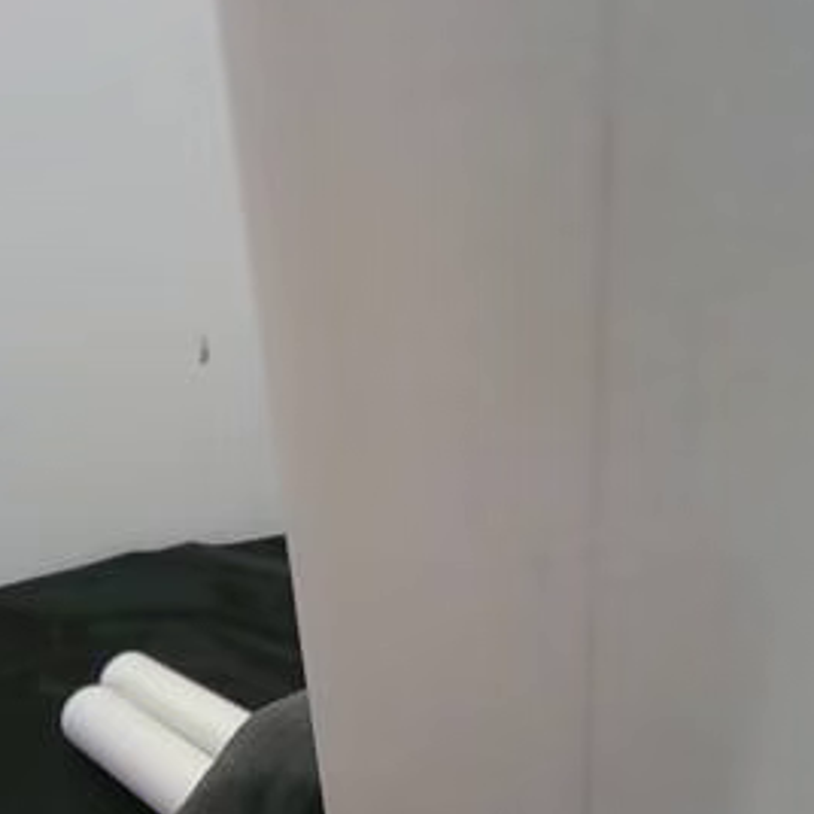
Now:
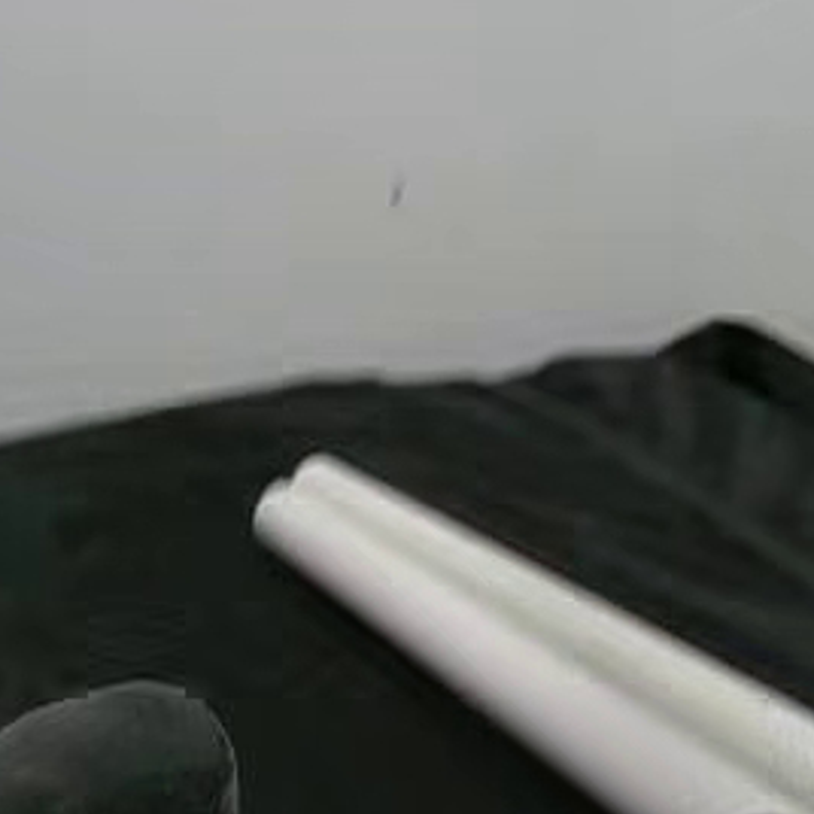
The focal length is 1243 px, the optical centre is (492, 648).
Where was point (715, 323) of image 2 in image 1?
hidden
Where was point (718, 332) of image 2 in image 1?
hidden
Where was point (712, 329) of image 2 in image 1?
hidden
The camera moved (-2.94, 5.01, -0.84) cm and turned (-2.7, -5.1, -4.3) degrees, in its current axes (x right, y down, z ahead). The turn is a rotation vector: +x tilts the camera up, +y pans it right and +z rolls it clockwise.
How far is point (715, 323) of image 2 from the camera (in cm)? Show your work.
Same point in image 1: hidden, so can't triangulate
Estimated depth ≈ 82.9 cm
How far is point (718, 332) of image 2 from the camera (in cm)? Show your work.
Same point in image 1: hidden, so can't triangulate
Estimated depth ≈ 81.7 cm
